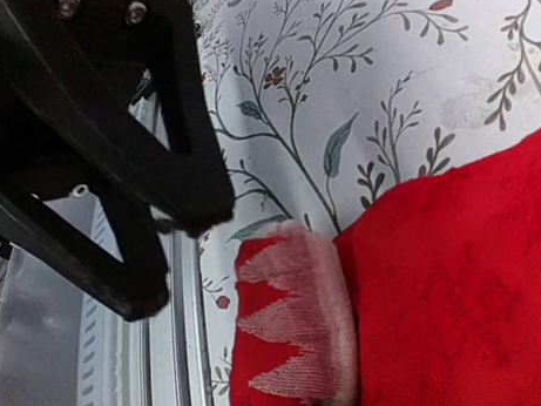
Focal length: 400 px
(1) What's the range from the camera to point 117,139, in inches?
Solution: 2.9
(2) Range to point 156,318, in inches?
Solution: 7.4
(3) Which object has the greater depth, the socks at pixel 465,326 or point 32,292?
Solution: point 32,292
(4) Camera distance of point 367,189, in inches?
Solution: 5.2
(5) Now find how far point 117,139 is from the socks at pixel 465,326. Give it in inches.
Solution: 3.2
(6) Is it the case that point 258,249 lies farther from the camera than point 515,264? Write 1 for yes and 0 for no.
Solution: 1
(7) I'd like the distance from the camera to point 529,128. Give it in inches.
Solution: 3.9
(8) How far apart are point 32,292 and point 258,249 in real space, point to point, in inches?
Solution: 15.6
